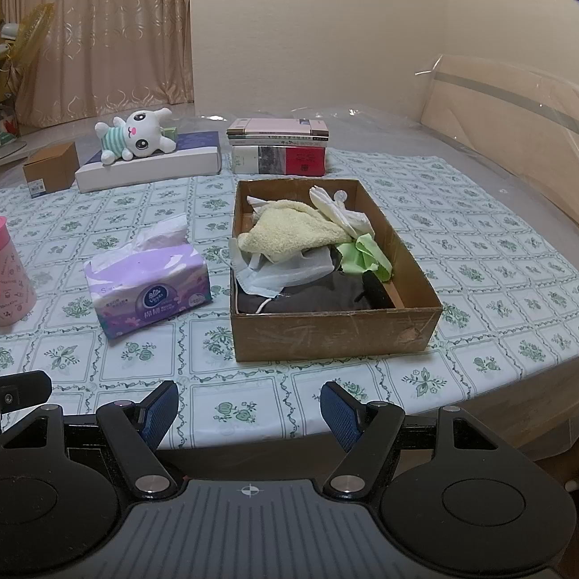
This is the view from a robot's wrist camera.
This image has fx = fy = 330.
How much jaw opening does the purple tissue pack require? ~7.9 cm.
what depth is the green cloth at column 362, row 256 at ~40.3 cm.
